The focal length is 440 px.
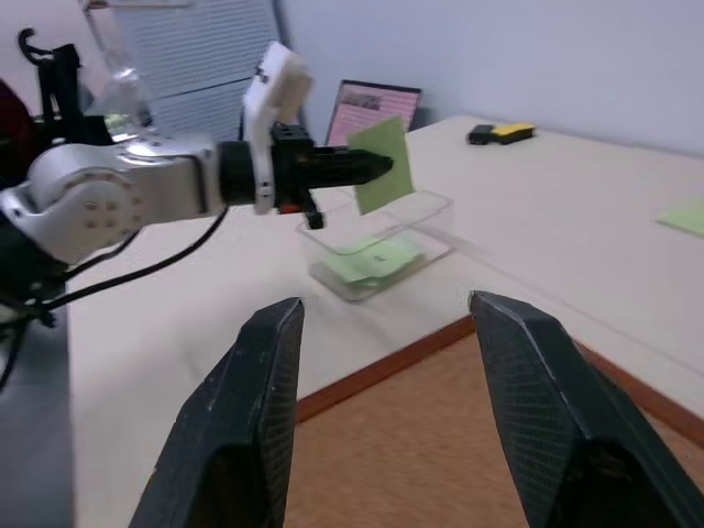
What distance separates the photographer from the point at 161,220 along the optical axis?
1.003ft

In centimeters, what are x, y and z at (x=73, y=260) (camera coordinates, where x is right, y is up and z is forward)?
(-18.0, 0.4, 28.1)

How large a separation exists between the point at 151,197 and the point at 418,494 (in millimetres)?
249

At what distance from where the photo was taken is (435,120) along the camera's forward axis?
3.127ft

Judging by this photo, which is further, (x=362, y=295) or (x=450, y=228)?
(x=450, y=228)

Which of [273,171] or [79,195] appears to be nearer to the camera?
[79,195]

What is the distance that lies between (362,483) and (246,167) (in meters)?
0.224

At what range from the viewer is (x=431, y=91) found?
3.063 ft

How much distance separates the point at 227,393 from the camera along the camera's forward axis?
65mm

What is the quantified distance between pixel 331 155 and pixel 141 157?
0.436 ft

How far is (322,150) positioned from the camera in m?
0.332

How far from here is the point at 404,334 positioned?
35.9cm

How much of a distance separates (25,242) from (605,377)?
1.020 feet

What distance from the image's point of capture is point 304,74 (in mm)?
304

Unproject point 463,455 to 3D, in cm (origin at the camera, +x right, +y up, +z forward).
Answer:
(6.7, -10.9, 24.9)

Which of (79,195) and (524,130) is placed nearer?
(79,195)

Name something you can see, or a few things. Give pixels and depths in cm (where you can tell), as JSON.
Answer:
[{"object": "clear box", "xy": [380, 248]}, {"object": "green note", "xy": [387, 189], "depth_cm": 36.8}]

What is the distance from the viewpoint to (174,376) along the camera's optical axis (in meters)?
0.349
